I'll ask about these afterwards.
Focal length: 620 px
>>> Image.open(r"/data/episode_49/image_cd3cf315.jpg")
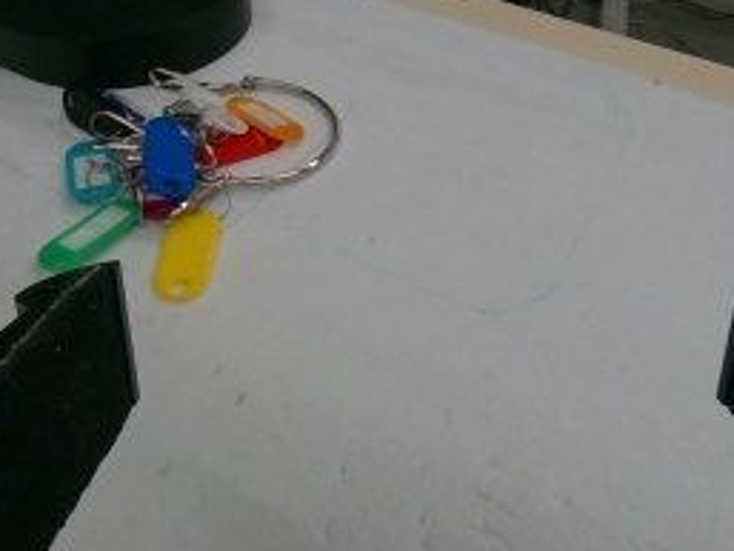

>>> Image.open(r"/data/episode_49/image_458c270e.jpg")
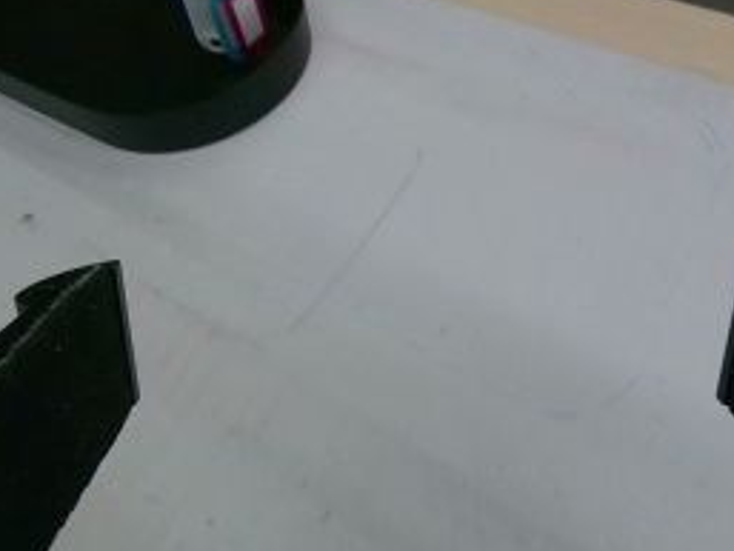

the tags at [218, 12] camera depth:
321 mm.
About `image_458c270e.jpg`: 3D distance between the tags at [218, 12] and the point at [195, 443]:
218 mm.
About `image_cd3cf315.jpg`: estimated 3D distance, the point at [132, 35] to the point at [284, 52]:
87 mm.
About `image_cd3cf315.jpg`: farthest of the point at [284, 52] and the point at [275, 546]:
The point at [284, 52].
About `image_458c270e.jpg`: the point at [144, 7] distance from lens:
402 mm.
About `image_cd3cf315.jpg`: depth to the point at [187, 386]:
216 mm.
